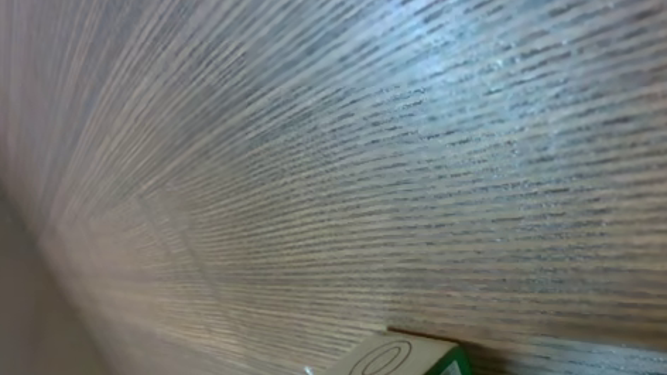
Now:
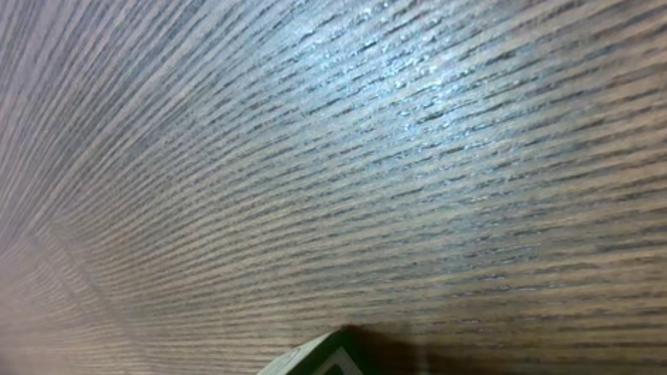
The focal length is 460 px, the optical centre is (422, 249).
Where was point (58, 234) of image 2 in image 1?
[166, 200]
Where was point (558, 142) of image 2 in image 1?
[659, 199]
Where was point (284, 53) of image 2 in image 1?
[413, 84]
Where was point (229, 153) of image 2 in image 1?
[344, 159]
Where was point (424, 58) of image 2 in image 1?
[545, 110]
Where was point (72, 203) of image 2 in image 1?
[185, 176]
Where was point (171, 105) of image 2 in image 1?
[296, 110]
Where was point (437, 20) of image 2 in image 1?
[563, 80]
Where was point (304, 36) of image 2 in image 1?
[435, 73]
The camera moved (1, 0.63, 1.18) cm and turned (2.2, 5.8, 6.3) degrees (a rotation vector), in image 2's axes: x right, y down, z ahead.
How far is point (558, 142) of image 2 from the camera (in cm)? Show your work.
In image 1: (659, 199)
Lens distortion: small
With the camera's turn undone = (659, 199) rotated by (-2.2, -5.8, -6.3) degrees = (597, 197)
Shift in y = 197 - 142 = 55 px
Pixels from centre = 197 - 249 = -52 px
Depth = (focal length × move down - pixels from centre × move ahead) / shift = (460 × 0.63 - (-52) × 1.18) / 55 = (289.8 - (-61.36)) / 55 = 351.16 / 55 = 6.4 cm
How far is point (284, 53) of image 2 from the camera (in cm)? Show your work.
In image 1: (413, 84)
Lens distortion: small
With the camera's turn undone = (413, 84) rotated by (-2.2, -5.8, -6.3) degrees = (350, 107)
Shift in x = 350 - 284 = 66 px
Pixels from centre = 350 - 422 = -72 px
Depth = (focal length × move right - pixels from centre × move ahead) / shift = (460 × 1 - (-72) × 1.18) / 66 = (460 - (-84.96)) / 66 = 544.96 / 66 = 8.3 cm
